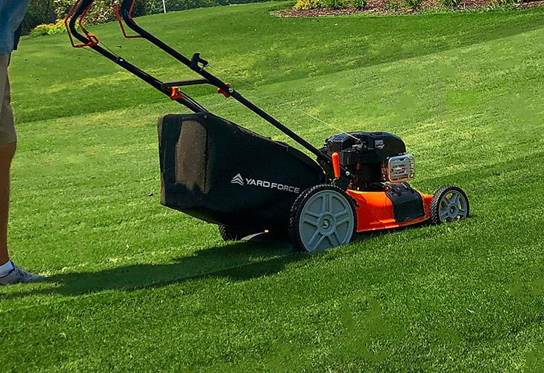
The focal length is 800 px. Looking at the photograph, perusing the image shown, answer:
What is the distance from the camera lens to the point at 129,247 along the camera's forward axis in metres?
4.81

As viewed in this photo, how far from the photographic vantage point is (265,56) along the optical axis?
62.9 ft

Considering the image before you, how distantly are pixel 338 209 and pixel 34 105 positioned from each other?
41.7 feet

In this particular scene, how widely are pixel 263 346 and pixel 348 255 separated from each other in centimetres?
127

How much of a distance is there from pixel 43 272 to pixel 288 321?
1.69 m

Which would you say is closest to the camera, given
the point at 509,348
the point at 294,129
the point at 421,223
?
the point at 509,348

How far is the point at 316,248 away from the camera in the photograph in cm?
432

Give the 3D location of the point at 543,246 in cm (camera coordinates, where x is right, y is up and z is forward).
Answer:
(134, -29, 402)

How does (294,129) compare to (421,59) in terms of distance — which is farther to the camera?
(421,59)

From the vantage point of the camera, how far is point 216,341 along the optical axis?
2982mm

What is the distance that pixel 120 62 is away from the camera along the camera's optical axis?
12.8ft

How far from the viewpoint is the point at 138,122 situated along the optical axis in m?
13.0

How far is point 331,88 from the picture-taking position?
13670 mm

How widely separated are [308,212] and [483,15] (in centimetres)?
1558

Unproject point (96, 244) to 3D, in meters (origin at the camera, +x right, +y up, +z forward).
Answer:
(-1.08, -0.35, 4.94)

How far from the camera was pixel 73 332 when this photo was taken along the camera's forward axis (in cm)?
308

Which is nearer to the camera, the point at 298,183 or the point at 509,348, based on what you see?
the point at 509,348

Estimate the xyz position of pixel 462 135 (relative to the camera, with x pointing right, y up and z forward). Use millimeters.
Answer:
(2050, 549, 8652)

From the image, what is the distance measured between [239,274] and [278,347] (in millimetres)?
961

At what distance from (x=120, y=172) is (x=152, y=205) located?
2.09 m

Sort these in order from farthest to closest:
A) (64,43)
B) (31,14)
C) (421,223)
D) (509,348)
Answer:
(31,14) → (64,43) → (421,223) → (509,348)

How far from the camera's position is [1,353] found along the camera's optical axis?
2.89m

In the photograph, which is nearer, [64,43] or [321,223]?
[321,223]
